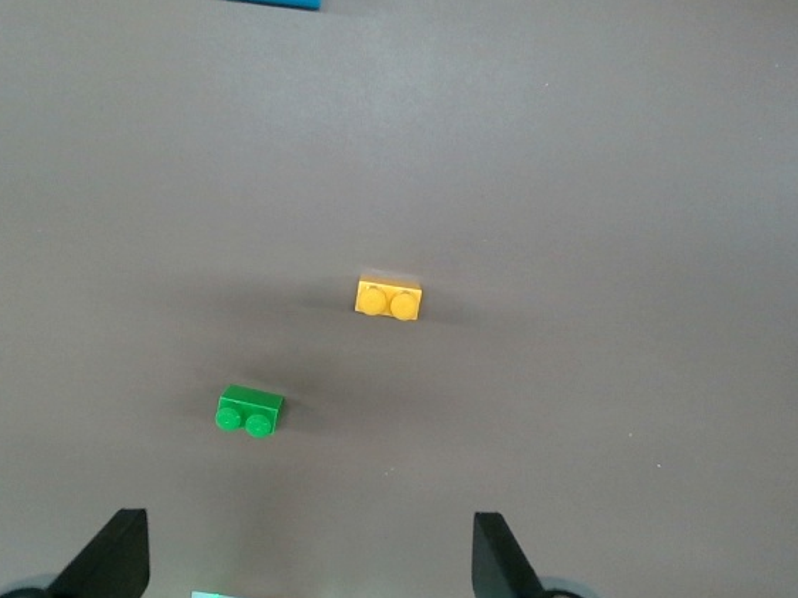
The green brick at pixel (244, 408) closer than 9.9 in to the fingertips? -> no
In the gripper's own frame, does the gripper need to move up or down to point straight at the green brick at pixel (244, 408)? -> down
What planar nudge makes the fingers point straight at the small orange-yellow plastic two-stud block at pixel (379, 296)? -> right: 1.6 in and up: 1.9 in
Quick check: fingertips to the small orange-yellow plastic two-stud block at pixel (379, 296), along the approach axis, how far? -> ~15.2 in
